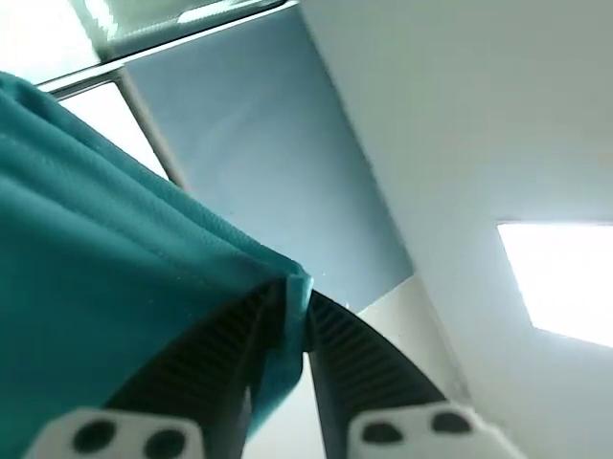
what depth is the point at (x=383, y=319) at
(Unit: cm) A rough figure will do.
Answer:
Approx. 249 cm.
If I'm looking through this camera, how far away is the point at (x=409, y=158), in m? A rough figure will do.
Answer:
Approx. 2.09 m.
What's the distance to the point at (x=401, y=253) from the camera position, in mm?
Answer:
Approx. 2492 mm.
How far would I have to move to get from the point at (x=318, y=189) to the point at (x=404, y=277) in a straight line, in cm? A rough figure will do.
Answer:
Approx. 73 cm.
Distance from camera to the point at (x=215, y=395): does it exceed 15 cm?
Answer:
No.
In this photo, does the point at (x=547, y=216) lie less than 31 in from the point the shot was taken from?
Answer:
No.
